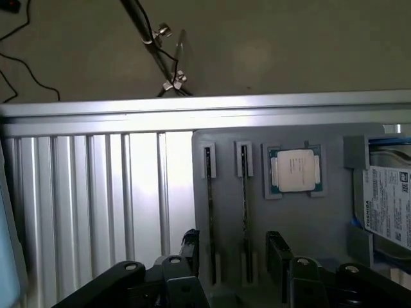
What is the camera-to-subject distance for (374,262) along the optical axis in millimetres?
230

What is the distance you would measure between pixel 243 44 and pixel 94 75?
672mm

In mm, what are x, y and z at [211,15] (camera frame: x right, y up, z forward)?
(28, 619, 1100)

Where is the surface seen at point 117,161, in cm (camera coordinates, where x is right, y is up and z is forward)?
(-9.5, -0.5, 27.3)

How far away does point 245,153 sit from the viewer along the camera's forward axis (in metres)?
0.246

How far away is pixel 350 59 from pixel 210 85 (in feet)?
2.065

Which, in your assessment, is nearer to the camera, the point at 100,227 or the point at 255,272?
the point at 255,272

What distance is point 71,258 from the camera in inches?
10.68

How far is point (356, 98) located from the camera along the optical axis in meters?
0.269

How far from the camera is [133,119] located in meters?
0.271

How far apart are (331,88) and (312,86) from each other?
86 mm

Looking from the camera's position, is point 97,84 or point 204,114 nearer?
point 204,114

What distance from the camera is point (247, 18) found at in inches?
43.39

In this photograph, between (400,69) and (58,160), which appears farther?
(400,69)

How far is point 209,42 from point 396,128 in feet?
3.182

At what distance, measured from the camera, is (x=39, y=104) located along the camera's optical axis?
26.6 centimetres

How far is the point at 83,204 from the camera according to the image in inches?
10.70

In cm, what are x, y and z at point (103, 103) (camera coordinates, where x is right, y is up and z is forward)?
(-10.8, 5.7, 26.8)

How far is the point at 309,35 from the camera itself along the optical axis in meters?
1.105

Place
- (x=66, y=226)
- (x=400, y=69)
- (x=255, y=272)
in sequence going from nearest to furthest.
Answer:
(x=255, y=272), (x=66, y=226), (x=400, y=69)

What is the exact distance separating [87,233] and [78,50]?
1.103 m

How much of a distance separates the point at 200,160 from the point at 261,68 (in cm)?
97.2

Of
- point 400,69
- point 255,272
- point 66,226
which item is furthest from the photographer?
point 400,69
